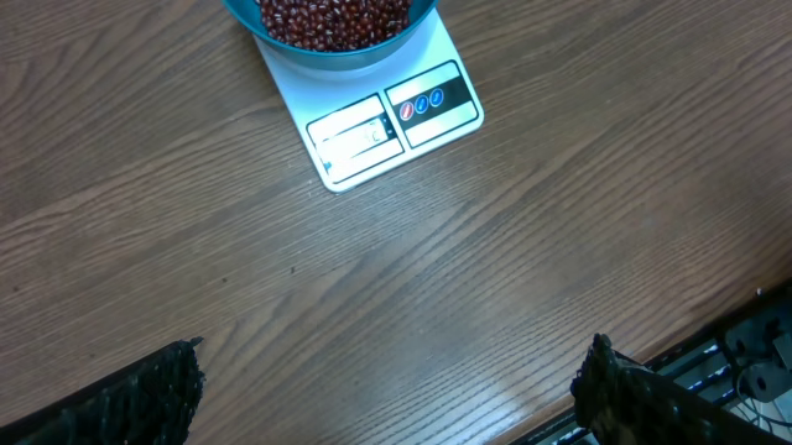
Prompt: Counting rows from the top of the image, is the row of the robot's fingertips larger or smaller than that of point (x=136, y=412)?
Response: Smaller.

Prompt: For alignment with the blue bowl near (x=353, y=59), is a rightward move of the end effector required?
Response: No.

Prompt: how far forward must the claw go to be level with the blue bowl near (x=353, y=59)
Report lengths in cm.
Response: ~22.7 centimetres.

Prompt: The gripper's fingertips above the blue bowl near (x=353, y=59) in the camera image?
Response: No.

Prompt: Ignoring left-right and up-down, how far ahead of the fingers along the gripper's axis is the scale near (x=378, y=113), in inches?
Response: ~10.9 inches.

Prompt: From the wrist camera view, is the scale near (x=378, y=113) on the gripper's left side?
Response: Yes.

